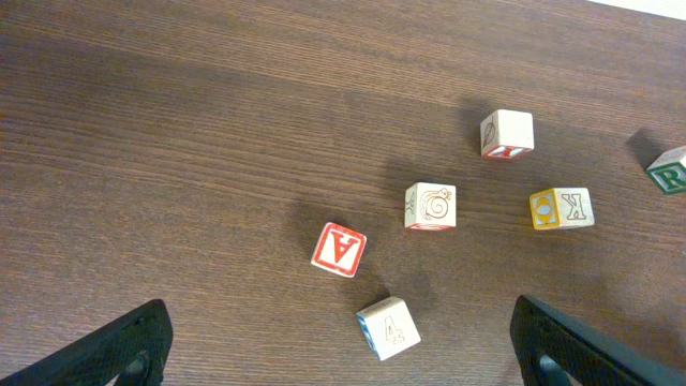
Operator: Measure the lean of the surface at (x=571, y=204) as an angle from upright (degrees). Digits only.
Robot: 87
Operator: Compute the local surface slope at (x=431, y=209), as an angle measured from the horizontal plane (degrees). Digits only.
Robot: 5
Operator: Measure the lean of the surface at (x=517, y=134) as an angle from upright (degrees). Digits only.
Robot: 86
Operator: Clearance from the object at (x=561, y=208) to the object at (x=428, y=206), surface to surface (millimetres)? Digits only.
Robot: 79
